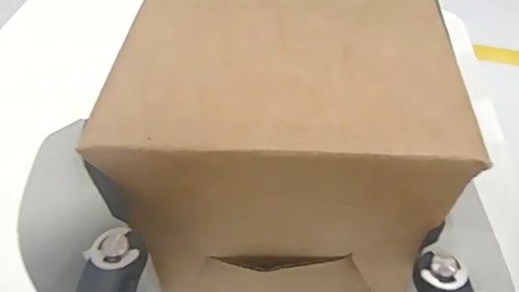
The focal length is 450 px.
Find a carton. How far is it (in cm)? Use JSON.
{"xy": [280, 65], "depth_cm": 9.7}
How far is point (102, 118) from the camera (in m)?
0.09
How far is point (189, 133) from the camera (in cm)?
8.5
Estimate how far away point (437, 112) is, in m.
0.09
